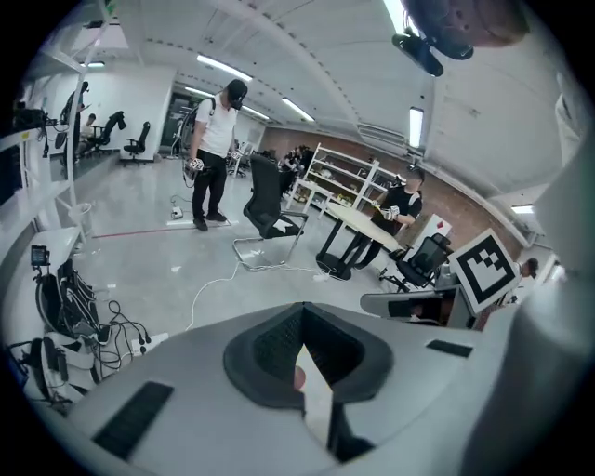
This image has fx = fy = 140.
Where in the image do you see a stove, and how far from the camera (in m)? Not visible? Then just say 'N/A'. N/A
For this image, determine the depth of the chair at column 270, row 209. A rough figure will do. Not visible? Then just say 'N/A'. 1.1 m
